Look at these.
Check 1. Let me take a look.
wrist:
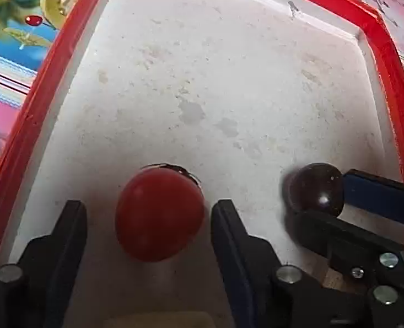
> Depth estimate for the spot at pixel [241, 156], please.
6.2 inches
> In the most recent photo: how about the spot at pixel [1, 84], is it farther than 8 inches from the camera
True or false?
false
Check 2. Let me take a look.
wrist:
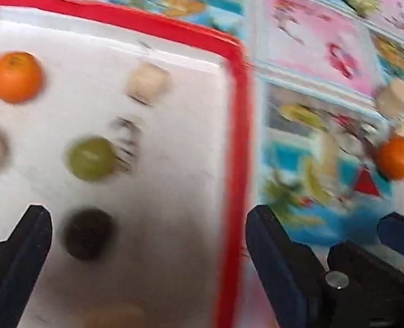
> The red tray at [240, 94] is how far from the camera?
8.5 inches
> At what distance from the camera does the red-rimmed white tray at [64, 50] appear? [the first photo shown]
5.0 inches
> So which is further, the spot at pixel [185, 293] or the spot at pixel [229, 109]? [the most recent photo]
the spot at pixel [229, 109]
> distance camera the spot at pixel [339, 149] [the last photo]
9.9 inches
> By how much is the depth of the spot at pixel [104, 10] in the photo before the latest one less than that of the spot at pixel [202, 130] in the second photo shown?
2.0 inches
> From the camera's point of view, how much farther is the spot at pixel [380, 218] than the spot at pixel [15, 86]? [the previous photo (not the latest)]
1.5 inches
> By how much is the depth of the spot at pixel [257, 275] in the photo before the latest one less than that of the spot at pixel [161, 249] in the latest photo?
3.8 inches
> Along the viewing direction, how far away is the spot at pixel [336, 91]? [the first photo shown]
7.9 inches
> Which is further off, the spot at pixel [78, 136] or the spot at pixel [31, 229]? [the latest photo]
the spot at pixel [78, 136]
